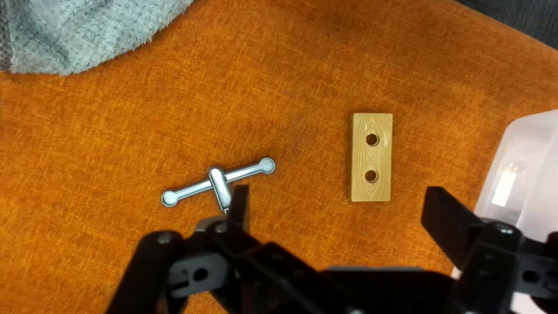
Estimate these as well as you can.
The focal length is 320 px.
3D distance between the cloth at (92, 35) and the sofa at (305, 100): 20 centimeters
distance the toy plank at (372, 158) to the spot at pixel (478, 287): 24 centimeters
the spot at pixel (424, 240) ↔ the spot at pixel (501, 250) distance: 26 centimeters
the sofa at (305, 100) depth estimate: 32 centimeters
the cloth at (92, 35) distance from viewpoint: 28 centimeters
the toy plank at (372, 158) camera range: 31 centimeters
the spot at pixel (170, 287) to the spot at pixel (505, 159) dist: 32 centimeters
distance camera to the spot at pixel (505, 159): 30 centimeters
